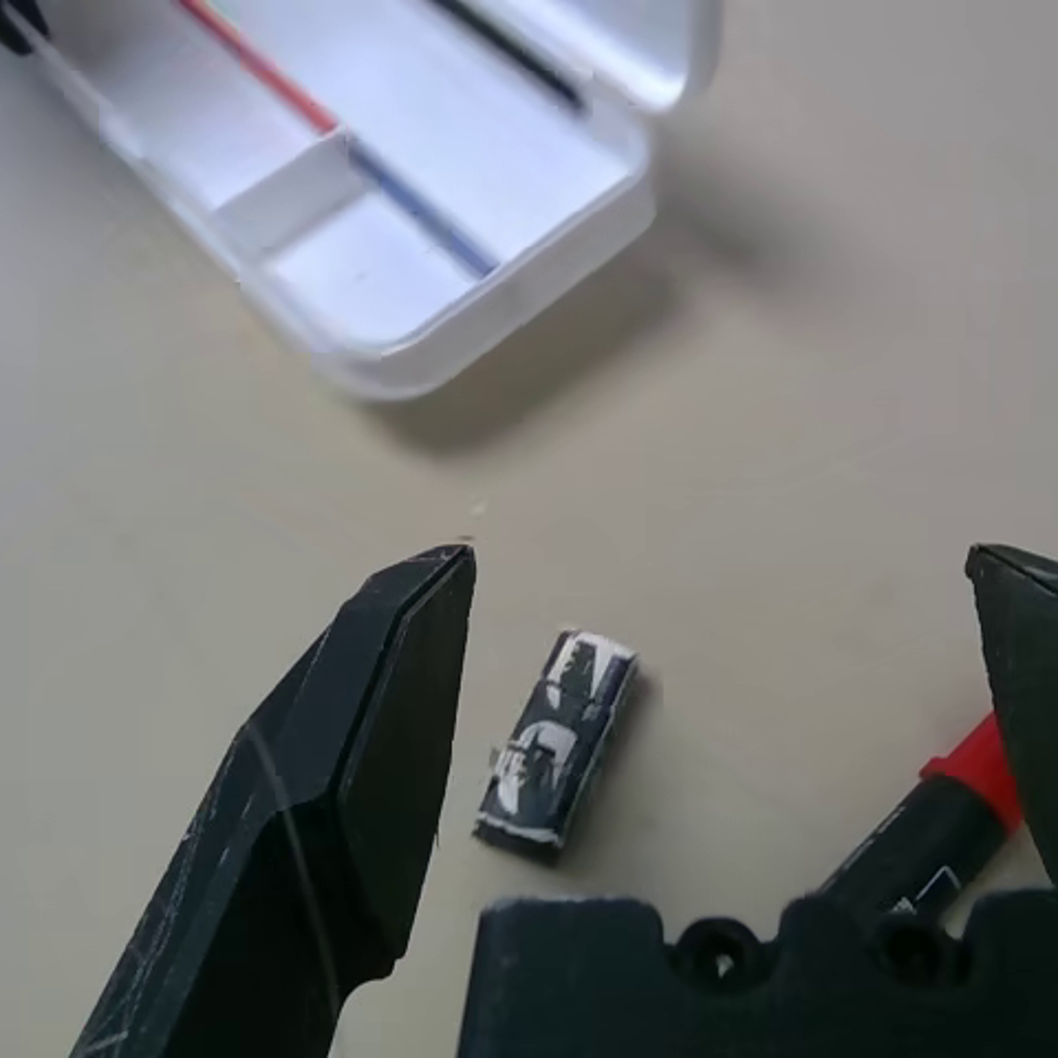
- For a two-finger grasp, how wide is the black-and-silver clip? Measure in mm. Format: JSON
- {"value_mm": 17}
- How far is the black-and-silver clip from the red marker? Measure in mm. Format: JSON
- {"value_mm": 75}
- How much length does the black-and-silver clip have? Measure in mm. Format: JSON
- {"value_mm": 41}
